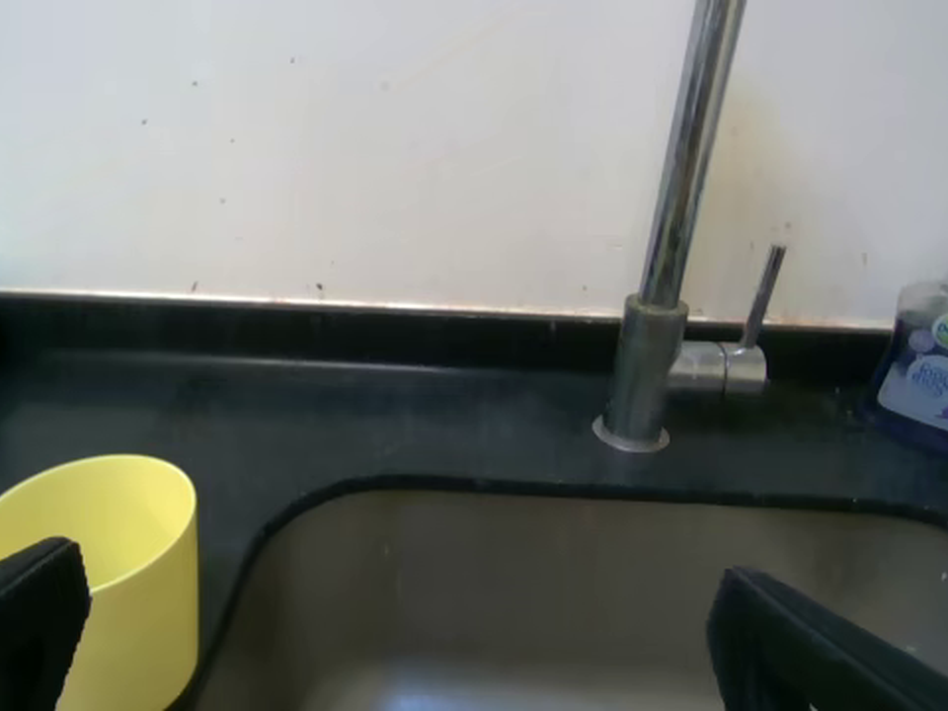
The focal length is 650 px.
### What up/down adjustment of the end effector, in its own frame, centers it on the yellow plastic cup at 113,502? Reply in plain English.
The gripper should go 102 mm down.

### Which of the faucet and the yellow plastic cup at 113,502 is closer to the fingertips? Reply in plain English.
Should be the yellow plastic cup.

